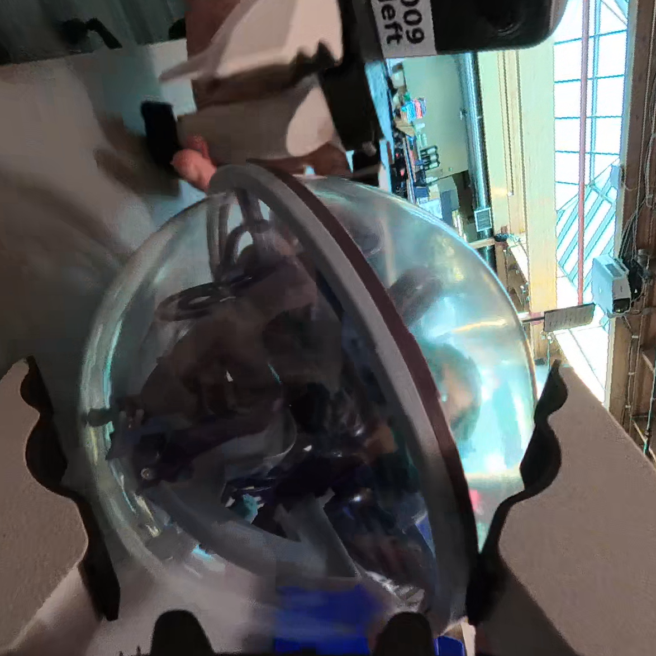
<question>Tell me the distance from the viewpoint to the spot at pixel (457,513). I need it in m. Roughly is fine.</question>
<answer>0.09 m.</answer>
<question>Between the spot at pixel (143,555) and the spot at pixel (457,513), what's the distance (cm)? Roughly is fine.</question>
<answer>9 cm.</answer>
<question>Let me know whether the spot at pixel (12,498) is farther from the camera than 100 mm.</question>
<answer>Nope.</answer>
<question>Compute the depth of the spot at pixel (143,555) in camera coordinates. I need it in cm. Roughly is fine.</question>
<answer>12 cm.</answer>
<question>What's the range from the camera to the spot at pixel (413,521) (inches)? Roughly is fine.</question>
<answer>4 in.</answer>
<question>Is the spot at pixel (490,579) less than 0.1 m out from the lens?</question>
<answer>Yep.</answer>
